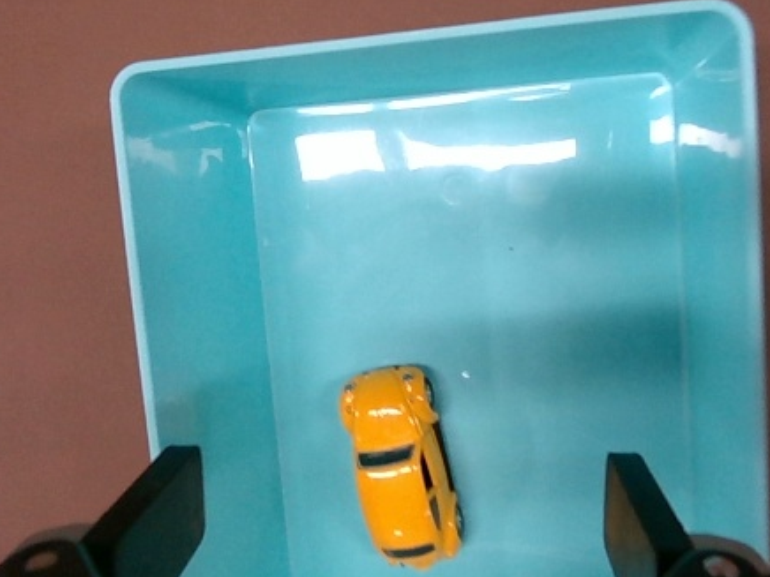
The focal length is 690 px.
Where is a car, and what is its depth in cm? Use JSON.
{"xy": [391, 419], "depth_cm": 33.9}
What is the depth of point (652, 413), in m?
0.349
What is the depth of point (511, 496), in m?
0.366
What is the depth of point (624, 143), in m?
0.339
